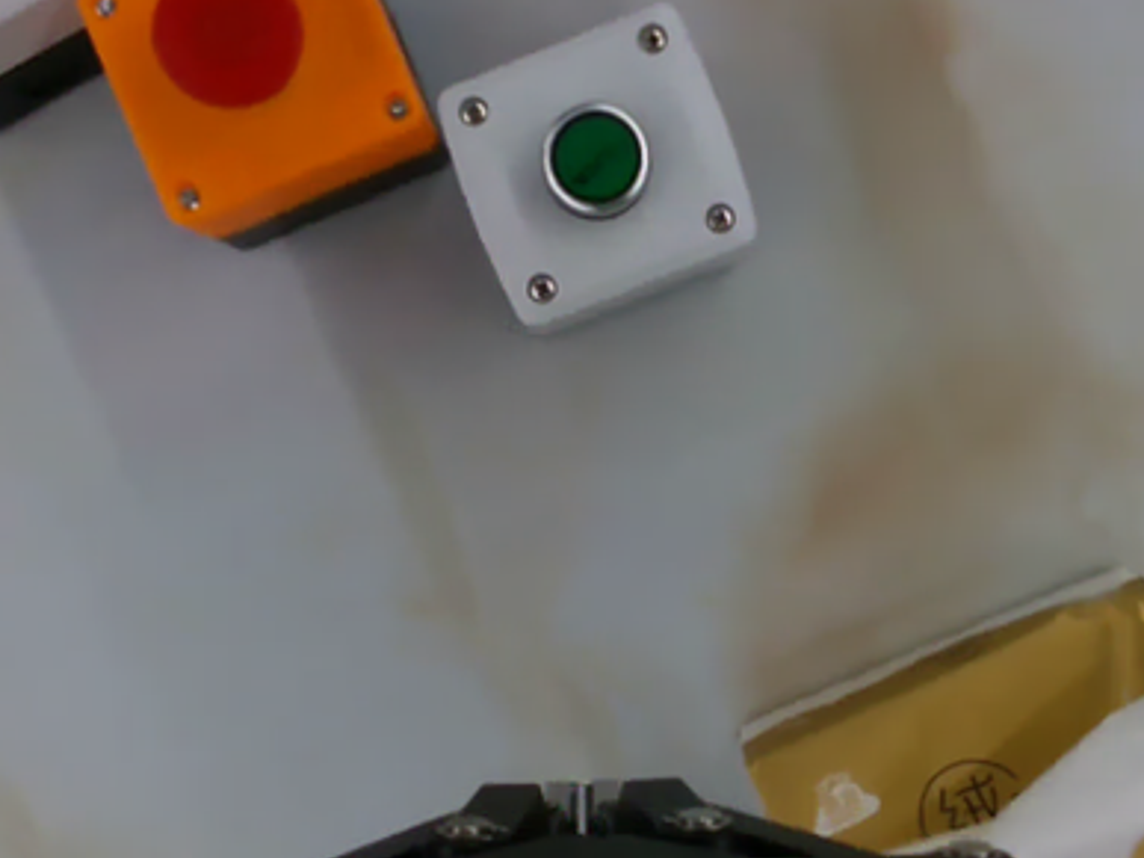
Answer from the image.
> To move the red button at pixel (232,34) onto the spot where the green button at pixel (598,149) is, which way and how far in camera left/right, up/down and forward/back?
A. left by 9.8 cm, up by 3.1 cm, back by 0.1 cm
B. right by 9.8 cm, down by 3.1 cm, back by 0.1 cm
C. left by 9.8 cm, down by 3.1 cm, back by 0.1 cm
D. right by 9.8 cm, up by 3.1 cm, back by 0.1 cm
B
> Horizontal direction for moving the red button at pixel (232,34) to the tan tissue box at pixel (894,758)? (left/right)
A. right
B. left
A
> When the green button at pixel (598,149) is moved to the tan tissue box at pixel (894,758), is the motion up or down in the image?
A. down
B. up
A
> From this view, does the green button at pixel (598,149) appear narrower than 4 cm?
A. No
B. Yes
B
